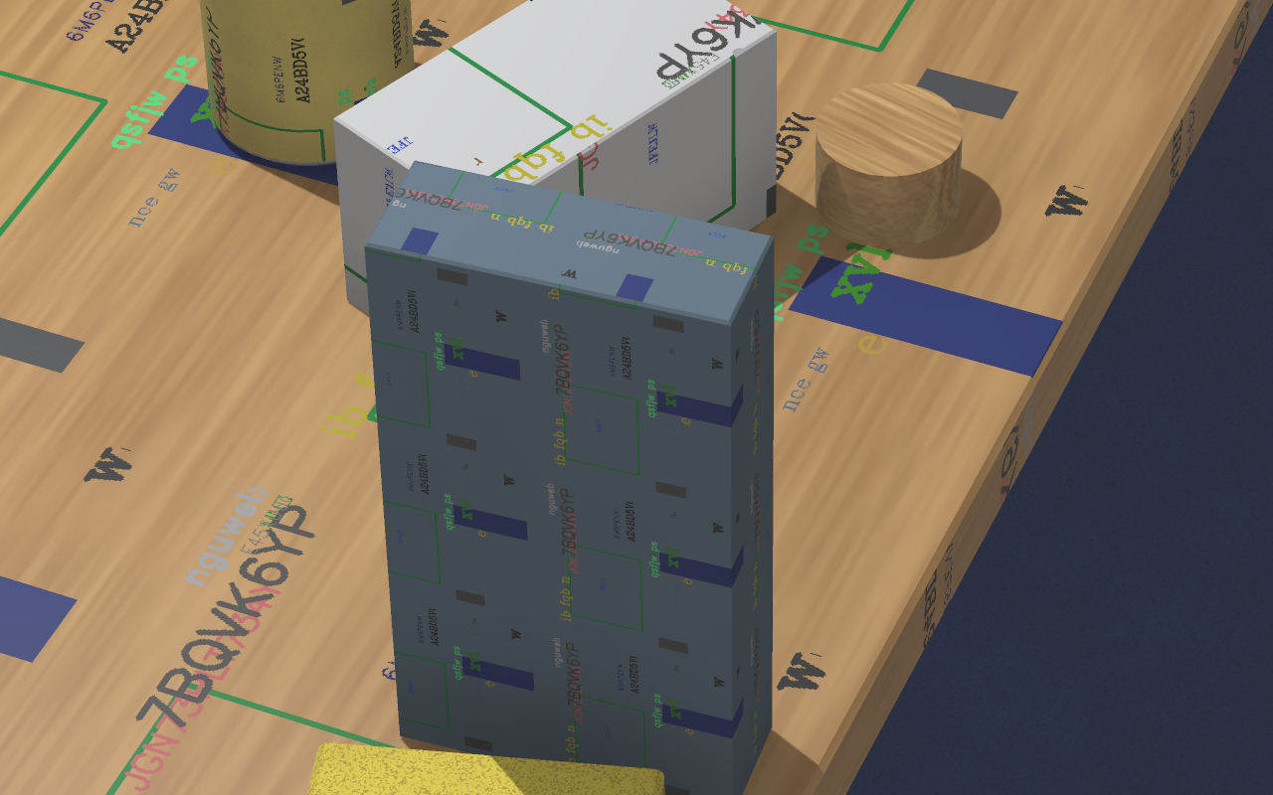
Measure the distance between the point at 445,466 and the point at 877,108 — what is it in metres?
0.286

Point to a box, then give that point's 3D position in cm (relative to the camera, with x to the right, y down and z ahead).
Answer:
(576,476), at (-1.6, 2.1, 124.4)

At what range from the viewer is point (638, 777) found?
1274mm

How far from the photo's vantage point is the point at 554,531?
4.134 ft

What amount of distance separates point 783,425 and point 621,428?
0.207 metres

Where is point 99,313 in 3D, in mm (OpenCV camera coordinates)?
(-165, -26, 1470)

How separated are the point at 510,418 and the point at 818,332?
0.785 ft

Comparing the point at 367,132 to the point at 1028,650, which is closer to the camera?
the point at 367,132

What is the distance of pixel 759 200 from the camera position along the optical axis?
148.8 cm

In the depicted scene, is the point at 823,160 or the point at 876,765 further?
the point at 876,765

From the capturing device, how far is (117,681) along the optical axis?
135.5cm

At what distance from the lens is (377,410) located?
1.252m

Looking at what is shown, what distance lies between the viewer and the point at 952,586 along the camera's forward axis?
4.627 feet

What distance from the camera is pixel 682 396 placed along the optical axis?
3.973 ft

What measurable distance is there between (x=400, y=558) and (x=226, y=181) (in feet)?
0.859

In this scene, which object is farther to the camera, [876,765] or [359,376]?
[876,765]

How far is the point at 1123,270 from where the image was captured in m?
1.512

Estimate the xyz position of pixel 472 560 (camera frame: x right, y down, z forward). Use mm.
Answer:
(-44, 44, 1279)
